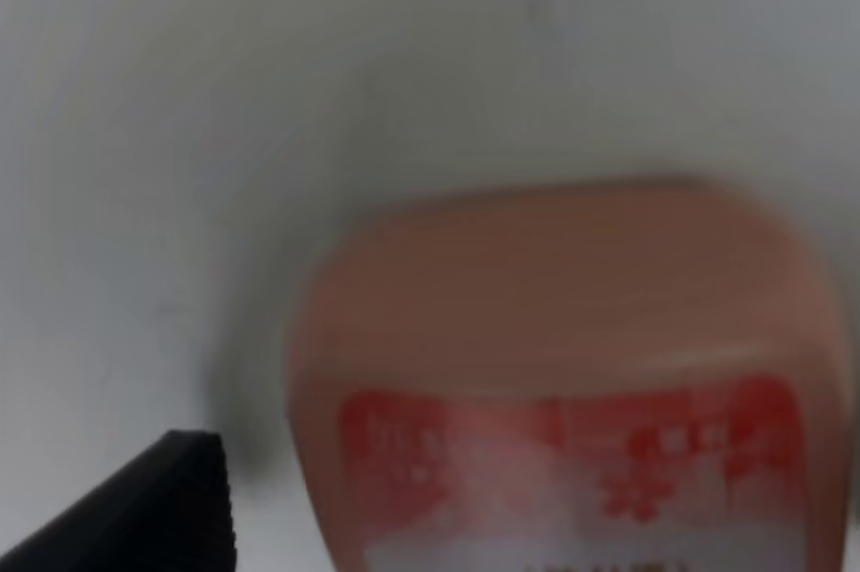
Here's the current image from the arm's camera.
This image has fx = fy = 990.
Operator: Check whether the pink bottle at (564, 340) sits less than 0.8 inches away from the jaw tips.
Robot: No
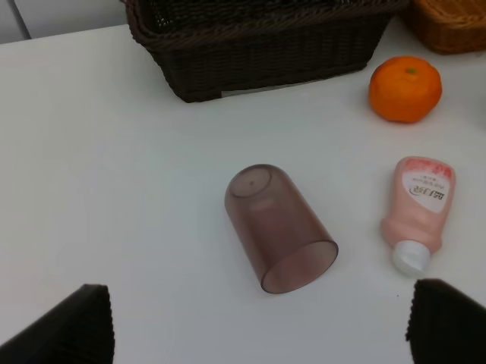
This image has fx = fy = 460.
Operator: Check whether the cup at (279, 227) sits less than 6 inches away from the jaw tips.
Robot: No
